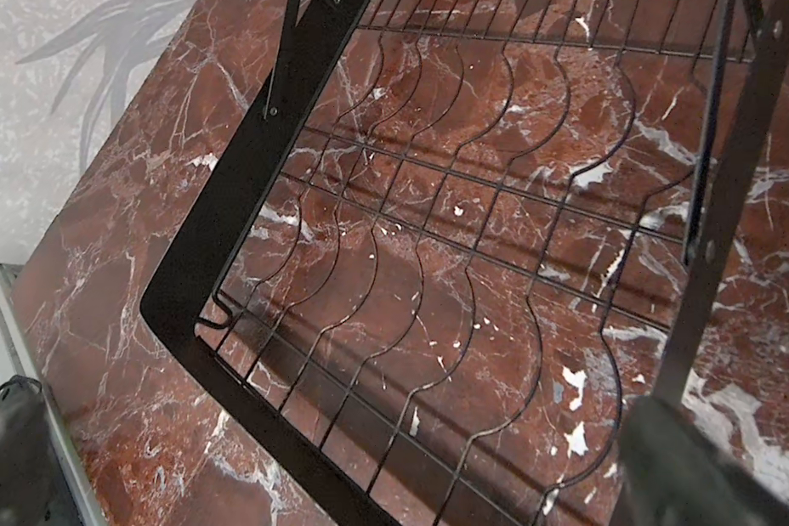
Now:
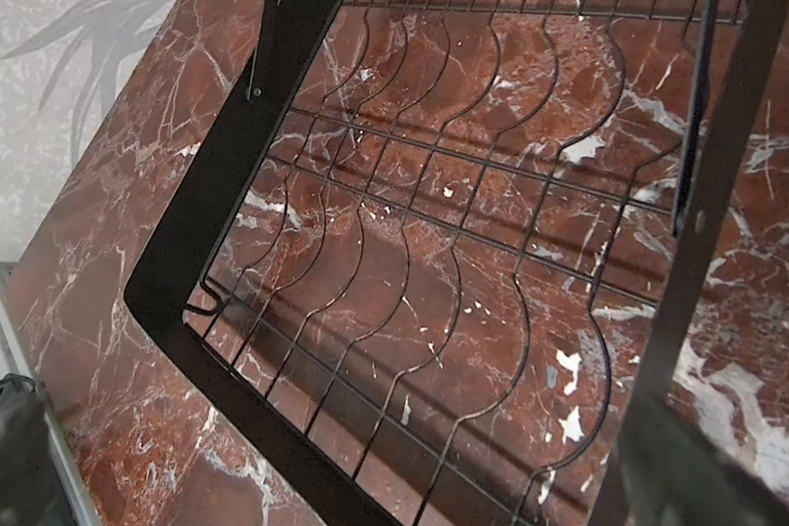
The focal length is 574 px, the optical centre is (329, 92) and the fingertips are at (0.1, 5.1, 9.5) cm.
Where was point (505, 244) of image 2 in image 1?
[514, 264]
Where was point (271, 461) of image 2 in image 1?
[286, 468]
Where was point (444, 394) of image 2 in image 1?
[452, 407]
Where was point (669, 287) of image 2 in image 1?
[680, 315]
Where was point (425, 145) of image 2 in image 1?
[438, 167]
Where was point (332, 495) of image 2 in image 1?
[345, 503]
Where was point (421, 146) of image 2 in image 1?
[433, 168]
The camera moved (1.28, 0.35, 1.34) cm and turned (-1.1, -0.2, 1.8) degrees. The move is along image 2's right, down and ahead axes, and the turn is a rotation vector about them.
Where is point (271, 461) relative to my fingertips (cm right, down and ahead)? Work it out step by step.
Same point in image 1: (286, 468)
Lens distortion: small
Without the rotation = (286, 468) rotated by (1.1, 0.2, -1.8) degrees = (300, 453)
Parallax in x = 300 - 271 = 29 px
Pixels from centre = 300 - 329 = -29 px
Depth = (focal length * move right - pixels from centre * move ahead) / parallax = (574 * 1.28 - (-29) * 1.34) / 29 = (734.72 - (-38.86)) / 29 = 773.58 / 29 = 26.7 cm
Right of the camera: about -2.7 cm
Down from the camera: about 16.0 cm
From the fingertips = (right, down, depth) - fingertips = (-2.7, 16.0, 26.7) - (0.1, 5.1, 9.5) = (-2.8, 10.9, 17.2) cm
Between the fingers? no
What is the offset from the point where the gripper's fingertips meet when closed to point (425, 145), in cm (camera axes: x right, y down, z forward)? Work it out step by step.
Same point in image 1: (438, 167)
Lens distortion: small
Without the rotation = (438, 167) rotated by (1.1, 0.2, -1.8) degrees = (442, 152)
Parallax in x = 442 - 425 = 17 px
Pixels from centre = 442 - 329 = 113 px
Depth = (focal length * move right - pixels from centre * move ahead) / parallax = (574 * 1.28 - 113 * 1.34) / 17 = (734.72 - 151.42) / 17 = 583.3 / 17 = 34.3 cm
Right of the camera: about 5.8 cm
Down from the camera: about 3.0 cm
From the fingertips = (right, down, depth) - fingertips = (5.8, 3.0, 34.3) - (0.1, 5.1, 9.5) = (5.7, -2.1, 24.8) cm
Between the fingers? no
